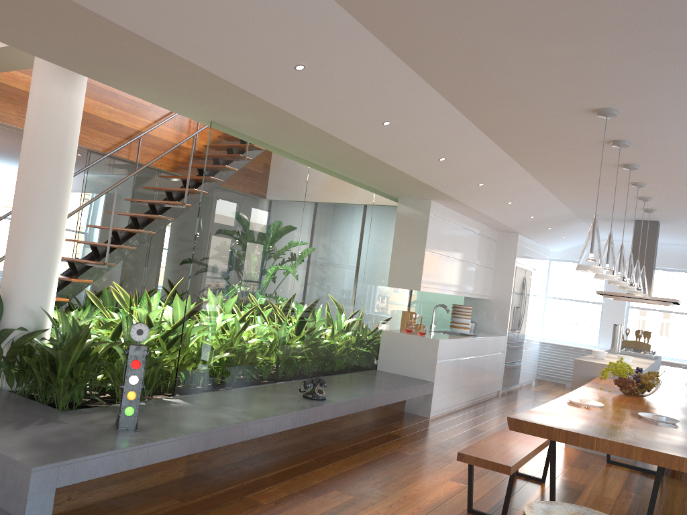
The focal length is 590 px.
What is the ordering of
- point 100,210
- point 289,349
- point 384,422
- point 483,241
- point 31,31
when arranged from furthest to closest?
point 483,241 → point 100,210 → point 384,422 → point 289,349 → point 31,31

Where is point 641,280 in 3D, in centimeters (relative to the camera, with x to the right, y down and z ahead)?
(334, 26, 666)

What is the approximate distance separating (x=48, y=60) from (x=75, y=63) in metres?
0.15

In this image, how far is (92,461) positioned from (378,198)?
13.5ft

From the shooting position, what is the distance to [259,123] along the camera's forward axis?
157 inches

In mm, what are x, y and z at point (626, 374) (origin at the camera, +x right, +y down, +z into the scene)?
(2164, 896, 4554)

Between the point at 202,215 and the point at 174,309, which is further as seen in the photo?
the point at 174,309

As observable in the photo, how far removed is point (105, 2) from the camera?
7.93ft

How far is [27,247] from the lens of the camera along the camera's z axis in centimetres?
378

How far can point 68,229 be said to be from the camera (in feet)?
28.2

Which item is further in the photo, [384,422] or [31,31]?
[384,422]

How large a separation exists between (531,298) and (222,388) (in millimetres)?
6235

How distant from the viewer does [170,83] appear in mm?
3333

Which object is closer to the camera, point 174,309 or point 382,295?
point 174,309

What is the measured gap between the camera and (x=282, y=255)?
16.0 feet

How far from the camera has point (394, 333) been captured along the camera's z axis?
6.42 m

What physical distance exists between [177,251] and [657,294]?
7680 mm

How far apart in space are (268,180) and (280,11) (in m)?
2.07

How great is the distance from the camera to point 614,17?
2.48 meters

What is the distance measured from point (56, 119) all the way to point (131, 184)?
2699 millimetres

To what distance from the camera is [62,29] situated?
2715 mm

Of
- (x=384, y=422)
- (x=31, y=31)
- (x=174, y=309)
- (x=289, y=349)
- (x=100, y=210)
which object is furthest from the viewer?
(x=100, y=210)

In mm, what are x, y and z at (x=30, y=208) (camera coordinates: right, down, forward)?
(-1990, -309, 3782)
